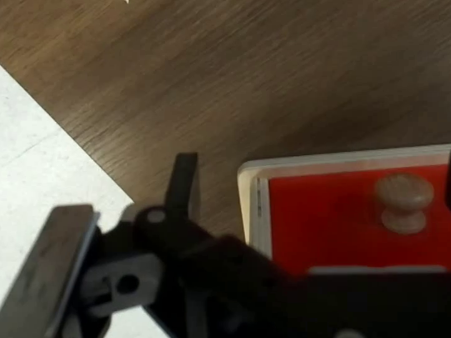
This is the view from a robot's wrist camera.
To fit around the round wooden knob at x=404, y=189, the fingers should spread 2.0 centimetres.
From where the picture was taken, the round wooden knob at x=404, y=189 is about 18.5 centimetres away.
